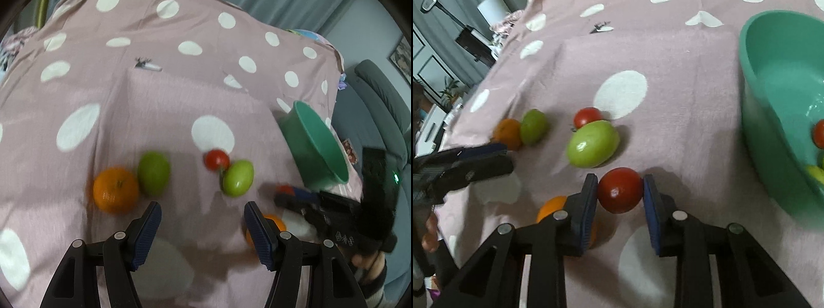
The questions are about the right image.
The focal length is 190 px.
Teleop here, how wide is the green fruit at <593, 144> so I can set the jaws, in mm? 36 mm
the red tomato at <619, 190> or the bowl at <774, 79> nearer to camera the red tomato
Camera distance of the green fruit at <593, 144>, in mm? 155 mm
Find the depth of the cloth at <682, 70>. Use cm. 19.1 cm
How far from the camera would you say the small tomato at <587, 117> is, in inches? 7.3 in
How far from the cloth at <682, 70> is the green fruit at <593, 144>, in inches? 4.9 in
